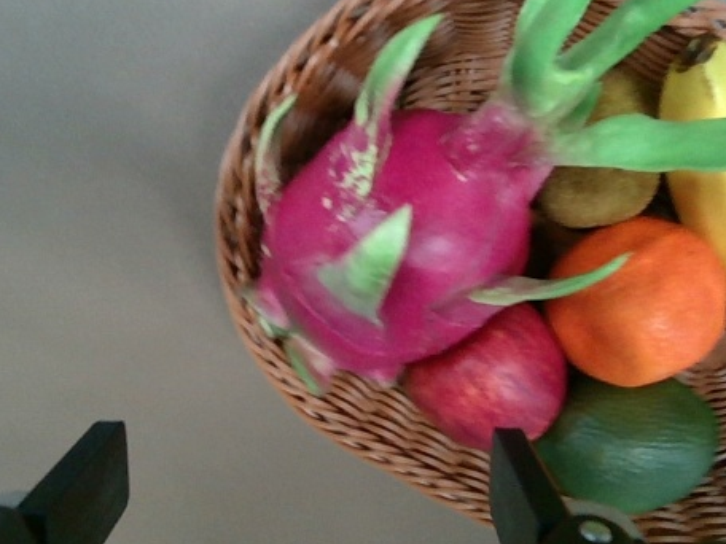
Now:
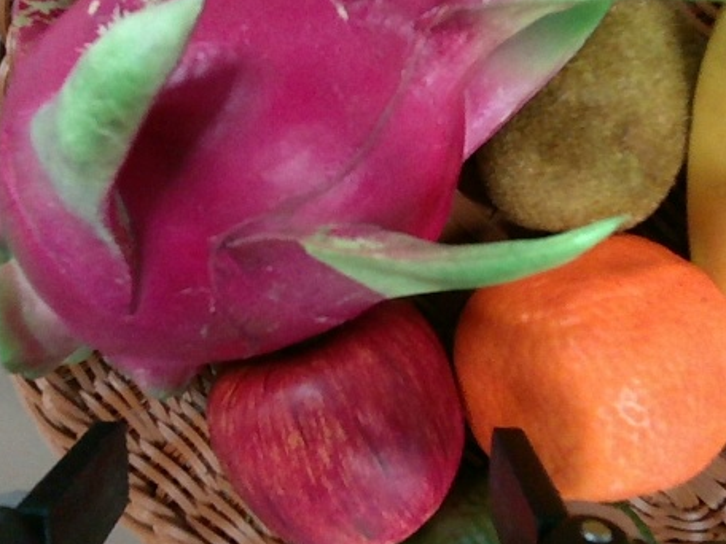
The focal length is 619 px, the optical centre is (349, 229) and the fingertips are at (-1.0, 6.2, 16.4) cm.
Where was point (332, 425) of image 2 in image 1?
[492, 378]
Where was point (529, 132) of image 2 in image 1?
[562, 177]
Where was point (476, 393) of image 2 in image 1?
[567, 337]
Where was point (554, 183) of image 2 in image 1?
[585, 204]
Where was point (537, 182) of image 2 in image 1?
[574, 204]
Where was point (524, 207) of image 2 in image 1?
[569, 219]
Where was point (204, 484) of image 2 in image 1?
[407, 428]
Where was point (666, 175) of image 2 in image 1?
[653, 181]
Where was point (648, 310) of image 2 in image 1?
[657, 271]
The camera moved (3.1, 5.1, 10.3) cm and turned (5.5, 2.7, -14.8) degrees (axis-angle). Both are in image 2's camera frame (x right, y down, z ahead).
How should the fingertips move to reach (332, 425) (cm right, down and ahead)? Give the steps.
In image 1: (492, 378)
Lens distortion: small
Corrected for the turn = (492, 378) rotated by (-5.5, -2.7, 14.8) degrees = (414, 469)
Disparity in x = 414 − 332 = 82 px
Pixels from centre = 414 − 349 = 65 px
Depth = (focal length × move right − pixels from centre × move ahead) ÷ disparity = (619 × 3.1 − 65 × 10.3) ÷ 82 = (1918.9 − 669.5) ÷ 82 = 1249.4 ÷ 82 = 15.2 cm
Right of the camera = (x − centre x) × depth ÷ focal length = (332 − 349) × 15.2 ÷ 619 = -0.4 cm
Down from the camera = (y − centre y) × depth ÷ focal length = (425 − 229) × 15.2 ÷ 619 = 4.8 cm
From the fingertips = (right, down, depth) − fingertips = (-0.4, 4.8, 15.2) − (-1.0, 6.2, 16.4) = (0.6, -1.4, -1.2) cm
Between the fingers? maybe
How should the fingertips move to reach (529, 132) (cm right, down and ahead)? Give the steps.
In image 1: (562, 177)
Lens distortion: small
Corrected for the turn = (562, 177) rotated by (-5.5, -2.7, 14.8) degrees = (529, 288)
Disparity in y = 288 − 132 = 156 px
Pixels from centre = 288 − 229 = 59 px
Depth = (focal length × move down − pixels from centre × move ahead) ÷ disparity = (619 × 5.1 − 59 × 10.3) ÷ 156 = (3156.9 − 607.7) ÷ 156 = 2549.2 ÷ 156 = 16.3 cm
Right of the camera = (x − centre x) × depth ÷ focal length = (529 − 349) × 16.3 ÷ 619 = 4.7 cm
Down from the camera = (y − centre y) × depth ÷ focal length = (132 − 229) × 16.3 ÷ 619 = -2.6 cm
From the fingertips = (right, down, depth) − fingertips = (4.7, -2.6, 16.3) − (-1.0, 6.2, 16.4) = (5.7, -8.8, -0.1) cm
Between the fingers? no
